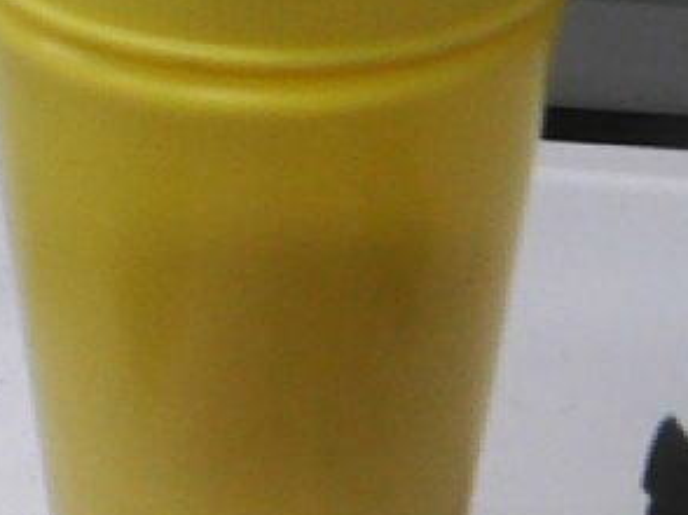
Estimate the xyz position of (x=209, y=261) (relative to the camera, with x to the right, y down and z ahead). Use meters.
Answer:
(-0.013, 0.000, 0.111)

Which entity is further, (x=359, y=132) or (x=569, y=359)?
(x=569, y=359)

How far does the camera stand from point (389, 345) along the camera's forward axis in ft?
0.401

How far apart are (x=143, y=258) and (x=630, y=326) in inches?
8.10

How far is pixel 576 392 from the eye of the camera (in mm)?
278

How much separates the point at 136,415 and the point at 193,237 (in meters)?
0.029

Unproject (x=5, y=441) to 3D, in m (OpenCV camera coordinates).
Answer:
(-0.075, 0.041, 0.251)

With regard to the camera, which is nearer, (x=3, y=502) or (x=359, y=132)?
(x=359, y=132)

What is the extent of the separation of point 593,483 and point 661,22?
14.9 cm

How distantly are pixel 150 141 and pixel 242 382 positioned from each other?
0.029 meters

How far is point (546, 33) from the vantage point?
0.117m

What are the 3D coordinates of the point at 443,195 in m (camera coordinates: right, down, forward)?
(0.010, -0.006, 0.113)

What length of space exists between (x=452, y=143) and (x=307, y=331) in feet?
0.079

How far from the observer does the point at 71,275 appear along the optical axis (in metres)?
0.122

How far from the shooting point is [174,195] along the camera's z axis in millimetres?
108

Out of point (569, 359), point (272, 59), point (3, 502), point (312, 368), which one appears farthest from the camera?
point (569, 359)

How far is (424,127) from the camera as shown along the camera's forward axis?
4.19 inches

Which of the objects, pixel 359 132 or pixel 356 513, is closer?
pixel 359 132

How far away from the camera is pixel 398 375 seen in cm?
12.6

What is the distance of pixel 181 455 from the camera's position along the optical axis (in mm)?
130

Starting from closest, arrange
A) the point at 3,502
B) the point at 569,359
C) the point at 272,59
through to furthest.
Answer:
the point at 272,59 < the point at 3,502 < the point at 569,359

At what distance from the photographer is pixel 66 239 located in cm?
11.9
